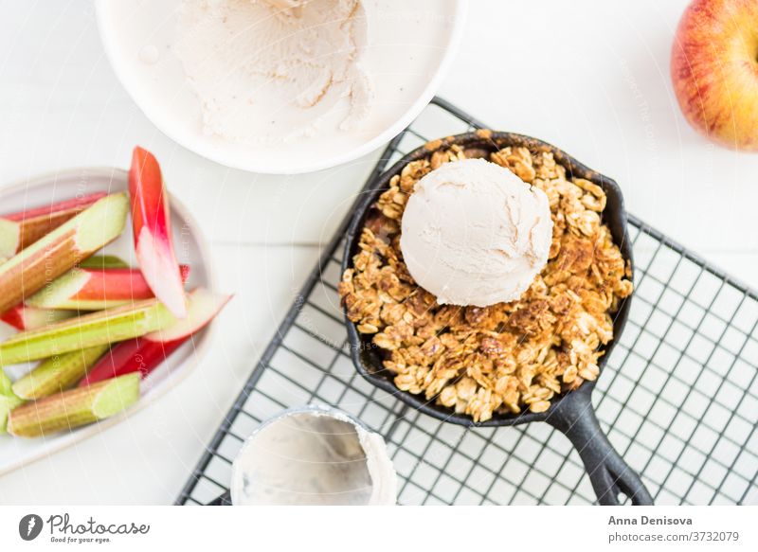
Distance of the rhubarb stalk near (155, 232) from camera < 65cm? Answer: yes
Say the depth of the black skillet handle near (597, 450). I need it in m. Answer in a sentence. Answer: Measured from the camera, the black skillet handle near (597, 450) is 0.476m away.
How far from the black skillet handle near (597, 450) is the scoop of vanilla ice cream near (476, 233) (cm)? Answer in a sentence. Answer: The direct distance between the scoop of vanilla ice cream near (476, 233) and the black skillet handle near (597, 450) works out to 11.0cm.
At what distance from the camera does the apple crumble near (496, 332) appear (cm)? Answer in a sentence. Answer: Measured from the camera, the apple crumble near (496, 332) is 48.4cm away.
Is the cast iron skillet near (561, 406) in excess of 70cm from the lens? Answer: no
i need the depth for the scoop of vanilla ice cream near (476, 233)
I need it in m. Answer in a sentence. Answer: Relative to the camera, the scoop of vanilla ice cream near (476, 233) sits at a depth of 0.463m.
